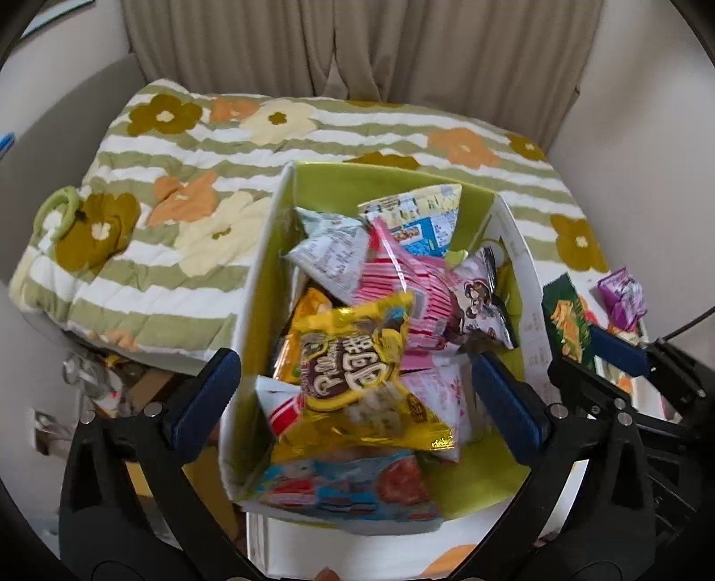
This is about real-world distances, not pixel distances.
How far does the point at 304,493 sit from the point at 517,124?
1607 mm

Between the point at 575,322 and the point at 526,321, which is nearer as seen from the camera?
the point at 575,322

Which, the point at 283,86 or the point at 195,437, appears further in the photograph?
the point at 283,86

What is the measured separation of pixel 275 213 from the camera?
9.11 inches

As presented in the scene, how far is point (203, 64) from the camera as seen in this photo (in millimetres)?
849

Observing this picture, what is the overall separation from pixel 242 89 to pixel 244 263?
41.41 inches

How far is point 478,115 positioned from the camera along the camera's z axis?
3.734ft

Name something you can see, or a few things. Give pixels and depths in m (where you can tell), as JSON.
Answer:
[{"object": "green-striped floral quilt", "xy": [188, 179], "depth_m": 0.673}, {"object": "lime-green box", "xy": [474, 474]}, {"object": "chocolate pillow packet", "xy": [358, 367]}]

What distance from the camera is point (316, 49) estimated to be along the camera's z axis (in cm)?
85.4

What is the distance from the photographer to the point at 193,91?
3.091ft

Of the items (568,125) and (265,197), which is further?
(568,125)

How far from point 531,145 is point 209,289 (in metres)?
1.392

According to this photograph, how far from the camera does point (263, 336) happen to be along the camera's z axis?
208mm

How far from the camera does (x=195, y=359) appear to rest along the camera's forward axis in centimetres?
46.2

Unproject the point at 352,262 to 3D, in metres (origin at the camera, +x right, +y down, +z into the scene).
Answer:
(-0.004, -0.010, 0.244)

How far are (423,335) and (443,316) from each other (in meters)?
0.025

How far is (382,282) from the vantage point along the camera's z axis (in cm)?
21.8

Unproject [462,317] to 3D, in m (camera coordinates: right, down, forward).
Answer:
(0.100, 0.041, 0.248)
